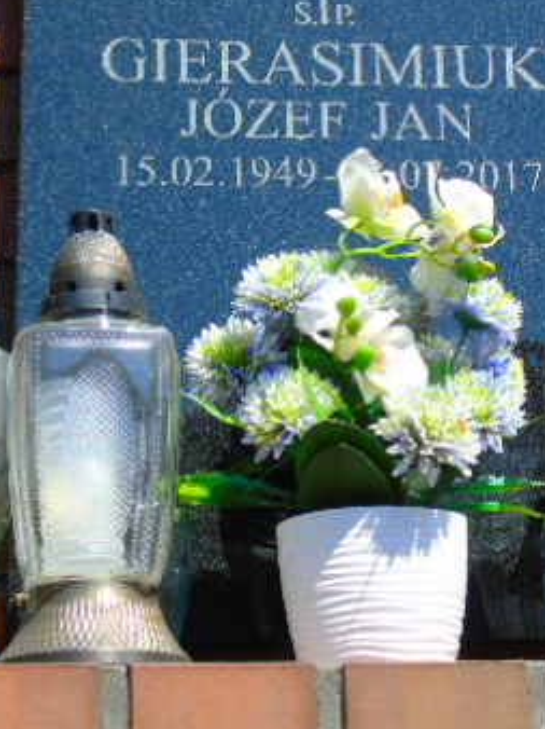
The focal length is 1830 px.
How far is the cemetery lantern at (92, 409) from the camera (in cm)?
122.2
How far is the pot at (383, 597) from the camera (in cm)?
120.7
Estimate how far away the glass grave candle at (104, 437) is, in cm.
122.2
